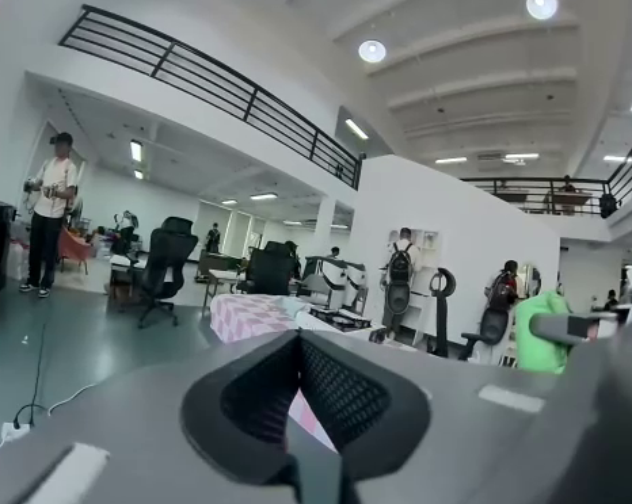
* **measured depth of pixel (393, 175):** 416 centimetres
* **Distance (pixel (175, 144), pixel (383, 296)):** 468 centimetres
* **lens-to-pixel (465, 308) distance:** 295 centimetres
* **pixel (383, 296) distance from viewpoint:** 350 centimetres
